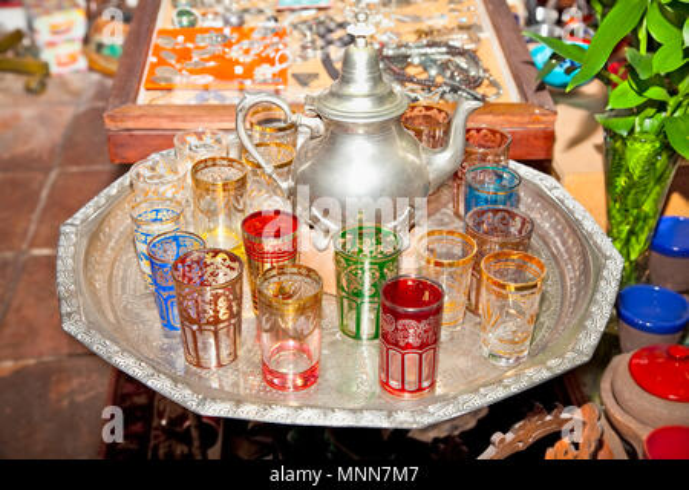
Input: From the image, estimate how long the glass with gold rim at x=509, y=303 really is.
(1) 0.140 m (2) 0.089 m
Output: 2
Input: Find the real distance, not the image one, between the red tea glass at x=409, y=336 and the engraved silver tray at x=346, y=360.
(1) 0.081 m (2) 0.054 m
Output: 1
Input: Check whether the width of the gold patterned tea glass at x=290, y=325 is under 0.02 m.
(1) No (2) Yes
Output: 1
Input: is the glass with gold rim at x=509, y=303 thinner than 0.08 m across
(1) Yes (2) No
Output: 1
